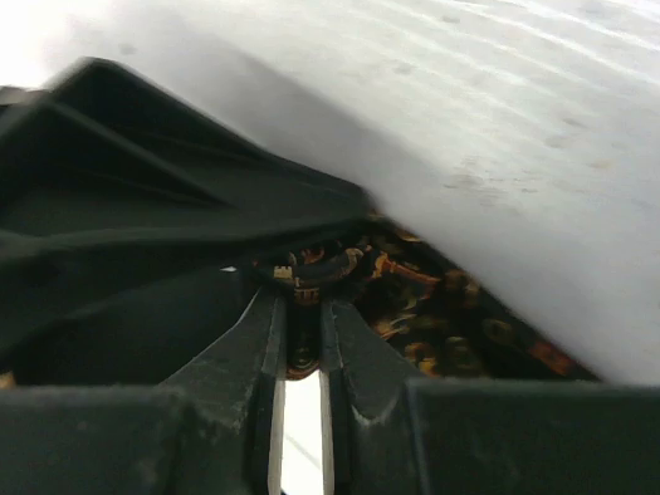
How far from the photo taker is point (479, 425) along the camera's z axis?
0.03 meters

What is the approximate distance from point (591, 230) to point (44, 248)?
0.10 meters

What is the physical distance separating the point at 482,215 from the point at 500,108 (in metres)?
0.03

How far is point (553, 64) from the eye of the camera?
0.324 feet

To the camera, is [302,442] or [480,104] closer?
[480,104]

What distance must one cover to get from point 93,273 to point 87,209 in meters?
0.02

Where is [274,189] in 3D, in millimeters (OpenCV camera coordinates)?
(-14, -15, 138)

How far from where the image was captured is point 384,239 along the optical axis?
0.476ft

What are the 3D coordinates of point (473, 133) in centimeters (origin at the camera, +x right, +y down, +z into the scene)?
(3.1, -2.4, 11.7)

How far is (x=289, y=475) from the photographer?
0.30 meters

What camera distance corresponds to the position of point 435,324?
0.14 metres

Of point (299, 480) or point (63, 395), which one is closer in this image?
point (63, 395)

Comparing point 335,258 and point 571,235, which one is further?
point 335,258

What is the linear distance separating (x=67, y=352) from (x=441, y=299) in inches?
3.99

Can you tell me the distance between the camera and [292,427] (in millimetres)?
264

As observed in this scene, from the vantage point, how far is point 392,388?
0.08 meters

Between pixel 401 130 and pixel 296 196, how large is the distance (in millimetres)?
31

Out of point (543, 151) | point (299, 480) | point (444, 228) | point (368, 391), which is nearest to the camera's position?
point (368, 391)

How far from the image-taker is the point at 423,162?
0.427 ft

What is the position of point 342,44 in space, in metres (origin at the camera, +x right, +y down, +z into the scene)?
(0.003, -0.048, 0.128)

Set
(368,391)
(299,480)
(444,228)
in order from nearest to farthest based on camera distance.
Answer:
1. (368,391)
2. (444,228)
3. (299,480)

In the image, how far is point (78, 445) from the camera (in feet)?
0.10

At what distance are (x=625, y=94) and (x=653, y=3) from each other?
0.049ft
